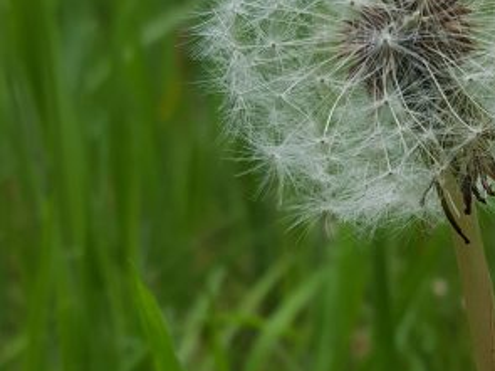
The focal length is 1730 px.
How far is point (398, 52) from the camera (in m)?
0.20
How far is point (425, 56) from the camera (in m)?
0.20
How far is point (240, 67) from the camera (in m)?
0.22
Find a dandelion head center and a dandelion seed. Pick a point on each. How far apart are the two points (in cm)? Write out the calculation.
Dandelion head center: pixel (408, 41), depth ≈ 20.2 cm
Dandelion seed: pixel (406, 37), depth ≈ 20.2 cm
Offset in the image plane ≈ 0.0 cm
Depth offset = 20.2 - 20.2 = 0.0 cm
Straight-line distance = √(offset in the image plane² + depth offset²) = √(0.0² + 0.0²) = 0.0 cm
